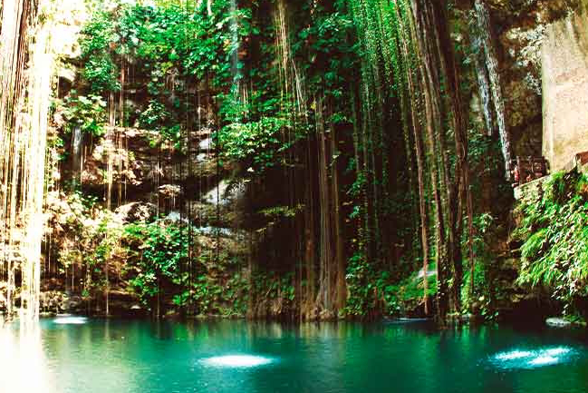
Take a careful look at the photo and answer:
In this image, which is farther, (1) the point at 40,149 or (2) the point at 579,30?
(1) the point at 40,149

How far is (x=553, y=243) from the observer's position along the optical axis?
30.7 feet

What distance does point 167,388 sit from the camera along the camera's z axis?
5669 millimetres

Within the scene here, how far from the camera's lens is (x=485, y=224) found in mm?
11285

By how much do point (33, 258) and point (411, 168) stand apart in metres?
6.60

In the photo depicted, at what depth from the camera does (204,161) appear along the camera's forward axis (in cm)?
1508

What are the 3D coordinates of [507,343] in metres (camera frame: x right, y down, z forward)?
(2.09, 1.45, 8.31)

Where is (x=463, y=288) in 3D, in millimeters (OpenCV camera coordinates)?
(2279, 1235, 11279)

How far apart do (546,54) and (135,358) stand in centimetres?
648

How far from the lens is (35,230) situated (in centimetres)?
1312

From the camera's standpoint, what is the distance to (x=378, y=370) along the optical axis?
21.9ft

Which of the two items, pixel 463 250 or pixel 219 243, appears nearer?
pixel 463 250

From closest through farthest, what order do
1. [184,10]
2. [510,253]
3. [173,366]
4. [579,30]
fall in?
[173,366], [579,30], [510,253], [184,10]

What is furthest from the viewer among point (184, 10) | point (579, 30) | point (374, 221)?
point (184, 10)

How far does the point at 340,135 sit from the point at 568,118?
199 inches

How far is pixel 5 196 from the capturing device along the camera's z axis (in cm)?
1289

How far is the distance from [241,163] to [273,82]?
1.72 m

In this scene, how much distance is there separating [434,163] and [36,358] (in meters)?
6.24

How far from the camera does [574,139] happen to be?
969 centimetres

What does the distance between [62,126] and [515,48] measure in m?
8.33

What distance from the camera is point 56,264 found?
44.5 feet

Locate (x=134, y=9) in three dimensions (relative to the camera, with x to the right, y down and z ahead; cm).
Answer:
(-340, -399, 1580)
